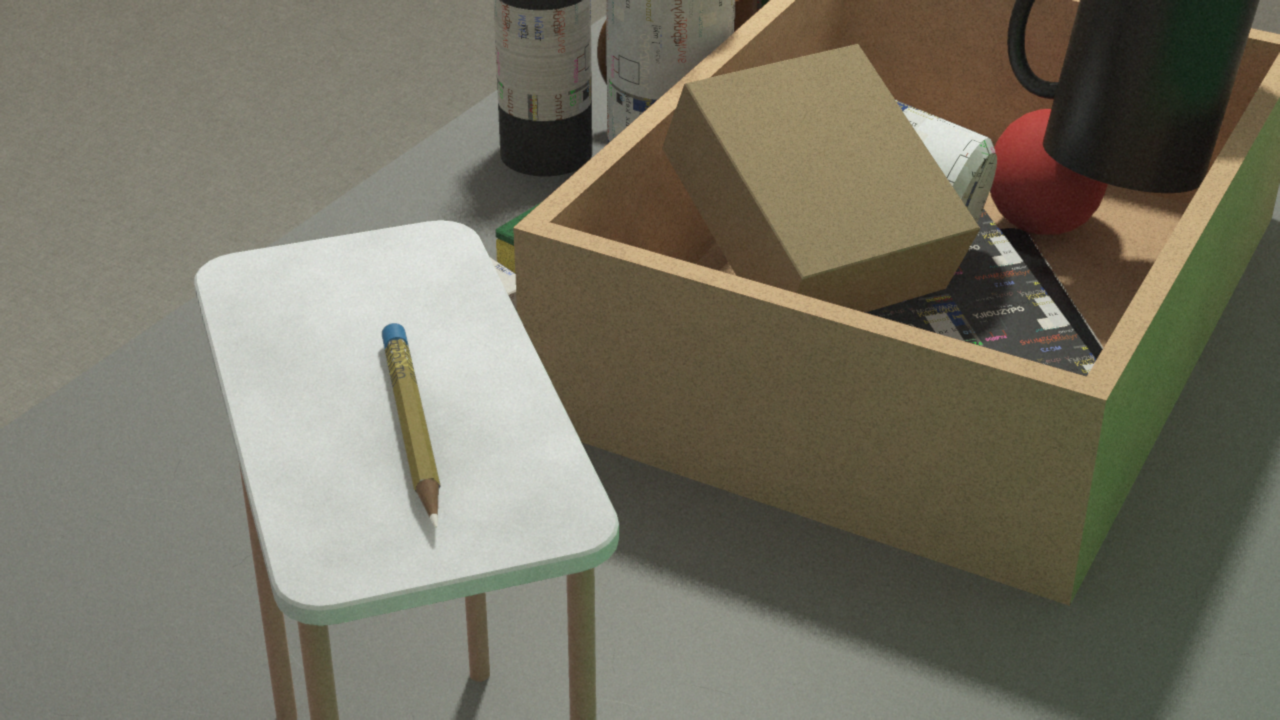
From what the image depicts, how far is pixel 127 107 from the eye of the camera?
2650mm

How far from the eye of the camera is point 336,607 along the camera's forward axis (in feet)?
1.893

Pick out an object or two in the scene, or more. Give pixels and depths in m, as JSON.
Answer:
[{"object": "box", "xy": [819, 182], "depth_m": 0.951}]

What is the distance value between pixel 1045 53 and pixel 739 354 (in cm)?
38.8

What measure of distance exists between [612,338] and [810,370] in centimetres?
10.8

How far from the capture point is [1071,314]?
109.2 centimetres

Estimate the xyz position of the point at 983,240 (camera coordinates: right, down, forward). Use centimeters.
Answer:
(19.8, -6.9, 111.9)

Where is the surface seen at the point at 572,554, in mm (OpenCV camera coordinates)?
(-21, 60, 596)

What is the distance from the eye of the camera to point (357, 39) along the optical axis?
2.824m

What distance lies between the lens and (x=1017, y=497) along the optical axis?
89.3 cm

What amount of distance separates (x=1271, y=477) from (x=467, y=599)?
426 millimetres

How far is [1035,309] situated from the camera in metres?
1.062

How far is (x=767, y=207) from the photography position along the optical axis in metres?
0.935

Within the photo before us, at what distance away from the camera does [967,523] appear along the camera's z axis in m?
0.915

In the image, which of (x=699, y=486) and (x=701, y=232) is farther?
(x=701, y=232)

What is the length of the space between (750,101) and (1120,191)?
35.0cm

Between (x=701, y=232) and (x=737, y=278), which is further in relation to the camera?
(x=701, y=232)
